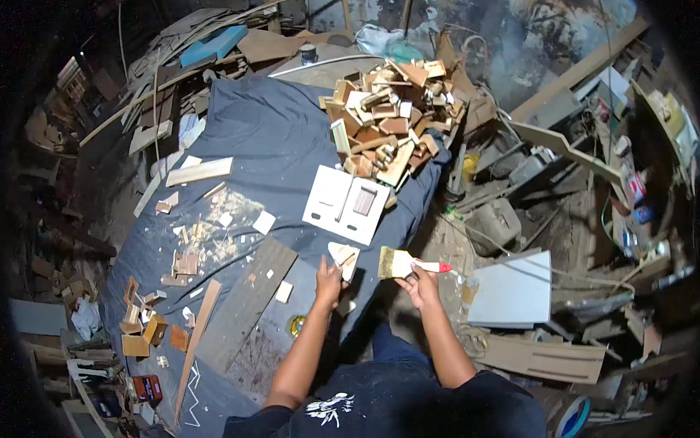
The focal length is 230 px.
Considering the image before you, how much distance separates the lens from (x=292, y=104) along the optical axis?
1.049m

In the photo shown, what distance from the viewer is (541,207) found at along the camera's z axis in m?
1.356

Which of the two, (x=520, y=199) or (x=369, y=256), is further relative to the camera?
(x=520, y=199)

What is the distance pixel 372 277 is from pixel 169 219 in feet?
3.036

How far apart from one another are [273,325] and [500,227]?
51.02 inches

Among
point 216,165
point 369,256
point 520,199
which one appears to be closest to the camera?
point 369,256

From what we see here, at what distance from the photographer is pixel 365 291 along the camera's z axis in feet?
2.434

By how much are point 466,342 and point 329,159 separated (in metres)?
1.377

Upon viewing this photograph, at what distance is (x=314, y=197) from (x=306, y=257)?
0.704 ft

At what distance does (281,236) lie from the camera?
0.823m

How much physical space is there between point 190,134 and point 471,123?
2.117 metres

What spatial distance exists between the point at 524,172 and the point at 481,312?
92.0cm

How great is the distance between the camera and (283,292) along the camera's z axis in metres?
0.733

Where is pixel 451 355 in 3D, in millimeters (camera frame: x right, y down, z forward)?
(216, 290, 400)

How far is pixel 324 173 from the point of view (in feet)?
2.667

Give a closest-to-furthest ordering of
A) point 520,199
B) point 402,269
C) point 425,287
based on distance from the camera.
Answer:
point 425,287 → point 402,269 → point 520,199

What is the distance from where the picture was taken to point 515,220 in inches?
47.17

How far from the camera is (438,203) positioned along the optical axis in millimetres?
1573

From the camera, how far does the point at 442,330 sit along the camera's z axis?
0.446 meters

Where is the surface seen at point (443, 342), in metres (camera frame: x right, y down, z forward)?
(0.203, 0.268, 0.425)

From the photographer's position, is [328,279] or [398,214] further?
[398,214]

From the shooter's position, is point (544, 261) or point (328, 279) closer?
point (328, 279)

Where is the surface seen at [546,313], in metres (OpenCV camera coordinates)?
(0.953, 0.449, 0.752)
